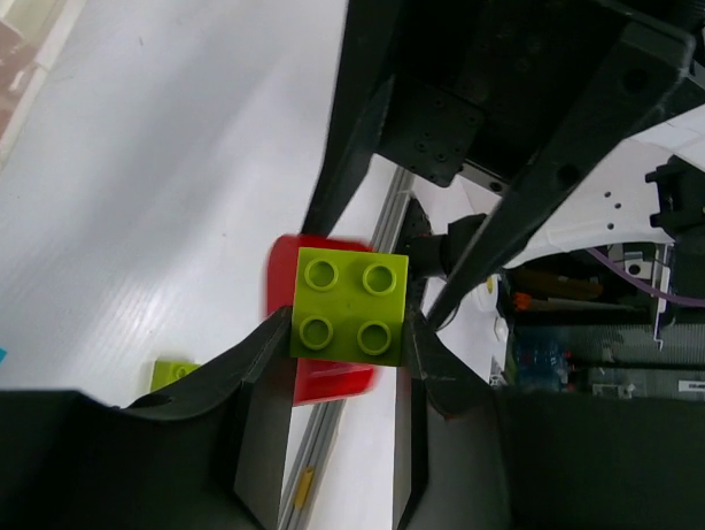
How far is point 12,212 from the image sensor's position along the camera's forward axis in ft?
0.858

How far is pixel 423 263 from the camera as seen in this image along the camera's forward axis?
651 millimetres

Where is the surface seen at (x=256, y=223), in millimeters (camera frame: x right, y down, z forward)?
(-91, -39, 430)

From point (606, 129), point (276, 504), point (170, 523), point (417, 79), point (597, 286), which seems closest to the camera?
point (170, 523)

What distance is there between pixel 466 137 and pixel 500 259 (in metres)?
0.055

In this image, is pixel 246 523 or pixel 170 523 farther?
pixel 246 523

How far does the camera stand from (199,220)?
0.374 metres

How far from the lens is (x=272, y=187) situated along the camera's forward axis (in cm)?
45.4

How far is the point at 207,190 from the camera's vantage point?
1.259ft

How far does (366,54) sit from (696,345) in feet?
15.990

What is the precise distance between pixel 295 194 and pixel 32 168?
25.0 cm

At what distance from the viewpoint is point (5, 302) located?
10.04 inches

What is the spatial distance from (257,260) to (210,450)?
14.47 inches

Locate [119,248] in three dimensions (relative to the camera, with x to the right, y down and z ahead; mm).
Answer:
(-163, -11, 314)

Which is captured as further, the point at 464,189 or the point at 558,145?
the point at 464,189

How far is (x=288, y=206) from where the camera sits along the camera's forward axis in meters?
0.473

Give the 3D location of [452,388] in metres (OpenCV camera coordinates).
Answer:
(0.018, 0.022, 0.081)

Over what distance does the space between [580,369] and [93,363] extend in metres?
5.075

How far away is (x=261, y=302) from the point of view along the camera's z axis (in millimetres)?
426

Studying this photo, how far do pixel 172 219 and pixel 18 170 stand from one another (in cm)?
10.6

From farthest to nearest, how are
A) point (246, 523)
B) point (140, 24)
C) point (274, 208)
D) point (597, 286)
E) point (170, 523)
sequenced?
point (597, 286)
point (274, 208)
point (140, 24)
point (246, 523)
point (170, 523)

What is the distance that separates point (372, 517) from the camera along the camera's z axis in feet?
1.804

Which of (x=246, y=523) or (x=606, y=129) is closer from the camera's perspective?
(x=246, y=523)
